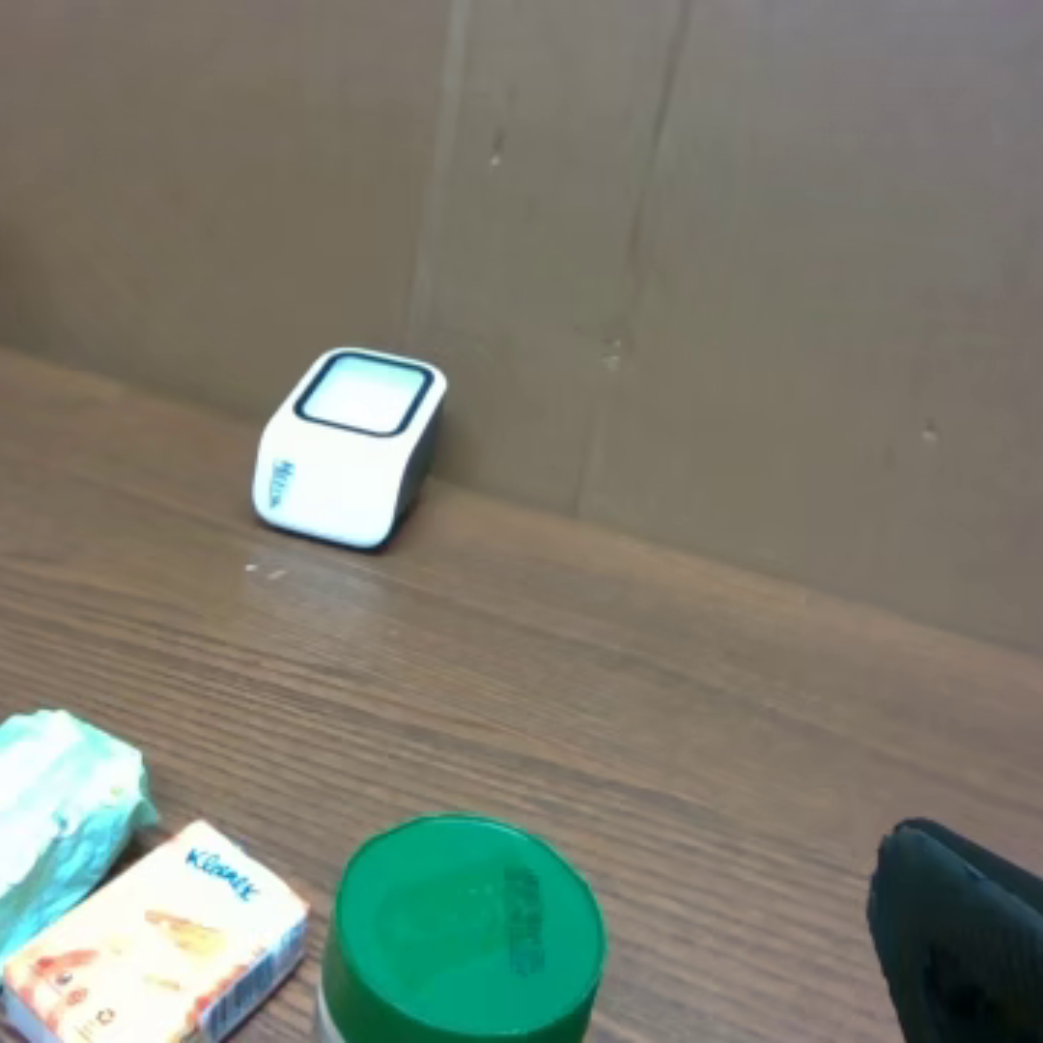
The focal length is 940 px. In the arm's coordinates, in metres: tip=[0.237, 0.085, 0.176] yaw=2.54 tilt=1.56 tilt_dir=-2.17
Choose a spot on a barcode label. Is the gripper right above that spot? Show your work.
Barcode label: pixel (250, 983)
Spot straight below the gripper: below the picture
Offset right in the picture ~ -0.029 m
Offset up in the picture ~ 0.118 m
Picture right, in the arm's axes = (cos(yaw), sin(yaw)) = (cos(2.54), sin(2.54)) = (-0.824, 0.566)
Picture up, in the arm's axes = (-sin(yaw), cos(yaw)) = (-0.566, -0.824)
Move = offset right * picture right + offset up * picture up = -0.029 * (-0.824, 0.566) + 0.118 * (-0.566, -0.824) = (-0.043, -0.114) m
New position = tip + move = (0.237, 0.085) + (-0.043, -0.114) = (0.194, -0.029) m
Length of the move = sqrt((-0.043)**2 + (-0.114)**2) = 0.122 m
Lined up (within 0.02 m)? 0.122 >= 0.02, so no
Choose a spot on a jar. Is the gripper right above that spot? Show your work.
Jar: pixel (465, 943)
Spot straight below the gripper: below the picture
Offset right in the picture ~ 0.022 m
Offset up in the picture ~ 0.082 m
Picture right, in the arm's axes = (cos(yaw), sin(yaw)) = (cos(2.54), sin(2.54)) = (-0.824, 0.566)
Picture up, in the arm's axes = (-sin(yaw), cos(yaw)) = (-0.566, -0.824)
Move = offset right * picture right + offset up * picture up = 0.022 * (-0.824, 0.566) + 0.082 * (-0.566, -0.824) = (-0.065, -0.055) m
New position = tip + move = (0.237, 0.085) + (-0.065, -0.055) = (0.172, 0.030) m
Length of the move = sqrt((-0.065)**2 + (-0.055)**2) = 0.085 m
Lined up (within 0.02 m)? 0.085 >= 0.02, so no
